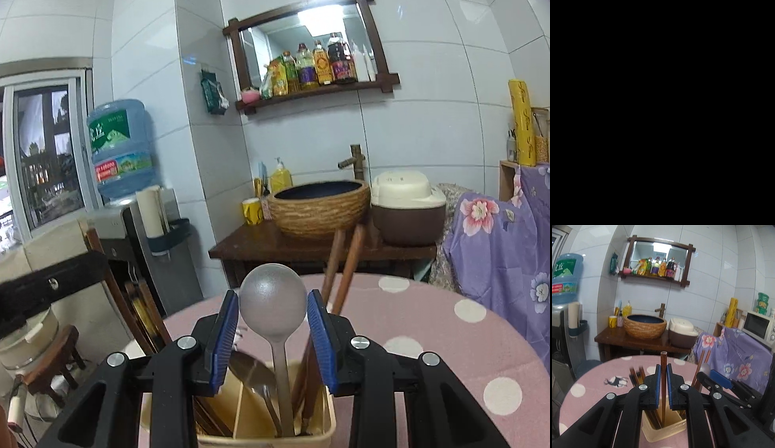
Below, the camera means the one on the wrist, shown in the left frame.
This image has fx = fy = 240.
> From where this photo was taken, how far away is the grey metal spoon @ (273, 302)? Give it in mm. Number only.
121
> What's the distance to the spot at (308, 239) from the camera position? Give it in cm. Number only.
81.2
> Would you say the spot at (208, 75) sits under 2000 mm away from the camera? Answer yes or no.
Yes
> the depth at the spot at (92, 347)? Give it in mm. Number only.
761
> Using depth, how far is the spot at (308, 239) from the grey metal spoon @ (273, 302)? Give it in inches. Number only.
27.6
